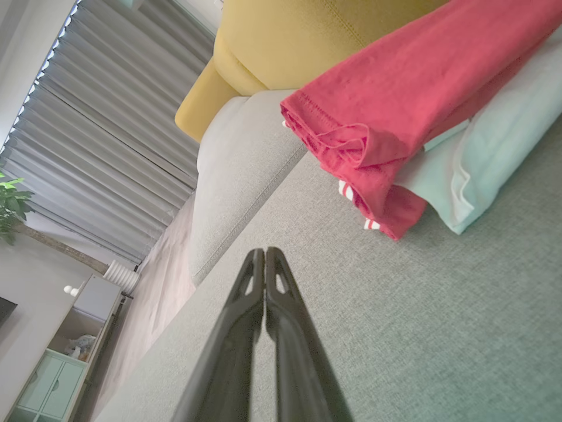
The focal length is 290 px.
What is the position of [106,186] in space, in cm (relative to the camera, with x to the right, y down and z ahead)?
(-213.6, -30.8, 341.8)

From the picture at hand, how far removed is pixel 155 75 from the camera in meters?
3.173

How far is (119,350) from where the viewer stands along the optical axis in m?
2.134

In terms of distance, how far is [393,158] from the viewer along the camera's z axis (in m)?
0.158

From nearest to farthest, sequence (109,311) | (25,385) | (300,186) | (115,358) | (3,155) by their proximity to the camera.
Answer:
(300,186), (25,385), (115,358), (109,311), (3,155)

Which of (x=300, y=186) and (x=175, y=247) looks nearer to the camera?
(x=300, y=186)

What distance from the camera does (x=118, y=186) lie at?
344.9 centimetres

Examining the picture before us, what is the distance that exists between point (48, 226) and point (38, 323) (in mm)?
1401

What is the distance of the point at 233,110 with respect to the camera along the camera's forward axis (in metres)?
1.830

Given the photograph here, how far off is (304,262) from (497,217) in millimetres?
141

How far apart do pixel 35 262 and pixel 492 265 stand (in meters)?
3.730

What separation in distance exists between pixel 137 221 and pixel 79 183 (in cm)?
78.3

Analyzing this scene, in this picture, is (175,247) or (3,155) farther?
(3,155)

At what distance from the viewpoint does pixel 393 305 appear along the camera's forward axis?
6.79 inches

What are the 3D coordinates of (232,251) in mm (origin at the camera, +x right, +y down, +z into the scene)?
(-71, 60, 419)

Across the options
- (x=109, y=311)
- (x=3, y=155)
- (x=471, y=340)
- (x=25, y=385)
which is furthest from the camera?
(x=3, y=155)

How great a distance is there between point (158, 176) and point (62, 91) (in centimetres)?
129.9

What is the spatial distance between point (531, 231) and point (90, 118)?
3906 millimetres

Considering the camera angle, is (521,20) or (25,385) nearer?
(521,20)

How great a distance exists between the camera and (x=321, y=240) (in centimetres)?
25.6

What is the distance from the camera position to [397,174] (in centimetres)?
17.9

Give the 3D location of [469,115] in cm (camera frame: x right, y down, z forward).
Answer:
(10.1, -5.1, 16.3)

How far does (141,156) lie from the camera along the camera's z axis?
340.4cm
